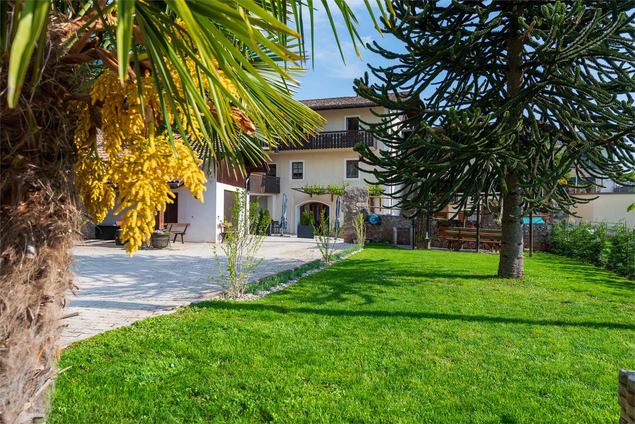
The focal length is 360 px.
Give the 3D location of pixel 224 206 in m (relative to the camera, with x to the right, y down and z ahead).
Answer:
(-4.81, -0.27, 18.52)

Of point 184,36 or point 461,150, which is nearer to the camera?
point 184,36

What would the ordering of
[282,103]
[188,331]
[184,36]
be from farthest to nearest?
[188,331], [282,103], [184,36]

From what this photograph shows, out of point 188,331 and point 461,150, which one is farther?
point 461,150

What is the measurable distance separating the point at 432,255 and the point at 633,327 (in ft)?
24.6

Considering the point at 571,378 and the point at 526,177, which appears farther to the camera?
the point at 526,177

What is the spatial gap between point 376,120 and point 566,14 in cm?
1960

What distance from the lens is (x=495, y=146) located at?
5.95 m

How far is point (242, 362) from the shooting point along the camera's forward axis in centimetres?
338

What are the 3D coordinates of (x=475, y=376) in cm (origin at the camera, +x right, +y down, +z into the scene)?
(144, 149, 325)

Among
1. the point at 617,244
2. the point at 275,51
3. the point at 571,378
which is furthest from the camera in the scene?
the point at 617,244

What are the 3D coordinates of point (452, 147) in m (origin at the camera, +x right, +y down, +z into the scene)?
(2.16, -1.03, 5.71)

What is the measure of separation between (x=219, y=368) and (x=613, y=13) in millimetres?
7804

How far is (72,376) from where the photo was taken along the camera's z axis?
303 cm

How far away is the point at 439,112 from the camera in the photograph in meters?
7.04

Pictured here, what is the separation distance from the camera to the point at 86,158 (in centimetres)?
167

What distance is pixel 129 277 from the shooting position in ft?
26.5

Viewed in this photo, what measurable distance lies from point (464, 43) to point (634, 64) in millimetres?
3553

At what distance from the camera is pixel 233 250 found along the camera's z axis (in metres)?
6.20

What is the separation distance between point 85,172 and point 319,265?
840 centimetres

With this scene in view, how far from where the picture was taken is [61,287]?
174 cm

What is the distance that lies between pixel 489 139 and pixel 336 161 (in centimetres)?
2073

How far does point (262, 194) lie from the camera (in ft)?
84.7
